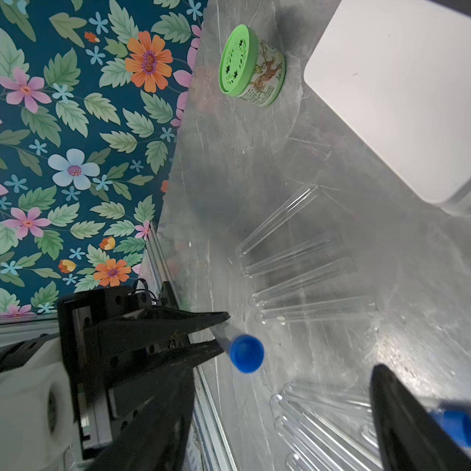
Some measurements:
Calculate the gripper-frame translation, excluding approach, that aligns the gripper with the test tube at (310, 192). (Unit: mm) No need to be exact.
right by 34 mm, up by 3 mm
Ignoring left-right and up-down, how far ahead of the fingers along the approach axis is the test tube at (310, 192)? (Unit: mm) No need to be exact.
185 mm
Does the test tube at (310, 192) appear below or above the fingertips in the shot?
above
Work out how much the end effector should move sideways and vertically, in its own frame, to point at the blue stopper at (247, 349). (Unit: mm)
left by 14 mm, down by 21 mm
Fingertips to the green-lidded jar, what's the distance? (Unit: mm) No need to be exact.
279 mm
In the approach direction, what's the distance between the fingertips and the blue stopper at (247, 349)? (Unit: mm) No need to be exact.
31 mm
